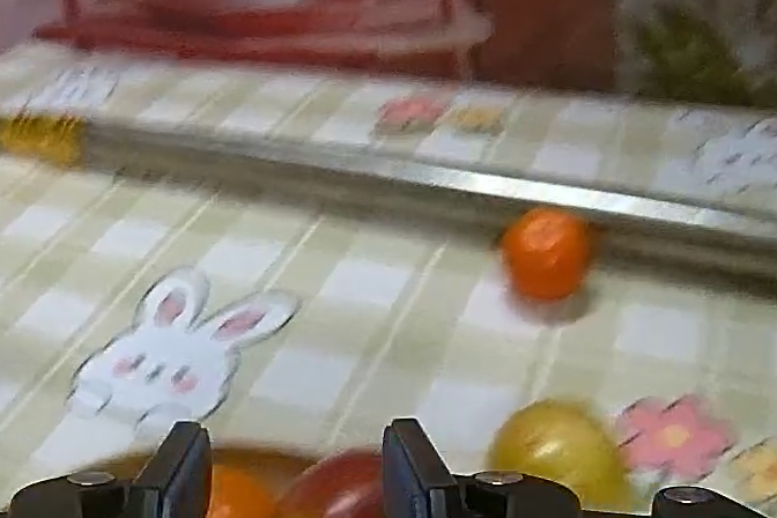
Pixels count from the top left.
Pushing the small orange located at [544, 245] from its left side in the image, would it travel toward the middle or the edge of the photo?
The edge

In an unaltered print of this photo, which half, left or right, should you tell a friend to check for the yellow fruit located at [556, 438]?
Right

